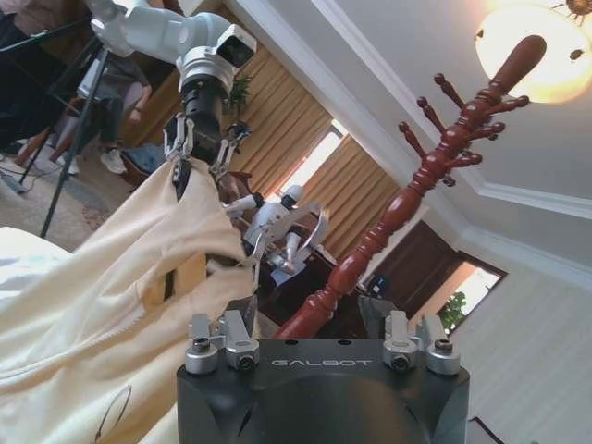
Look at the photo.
Measure the surface at [90, 178] to the surface at [363, 225], straight line. Round it.
3.7 metres
how far away is the surface at [49, 77] from the camera in this shot
Round it.
1.6 metres
Where along the depth axis is the surface at [496, 84], counting from the camera? Round it.
1.0 metres
how far away is the surface at [49, 77] from the surface at [493, 422]
Round it.
4.3 metres
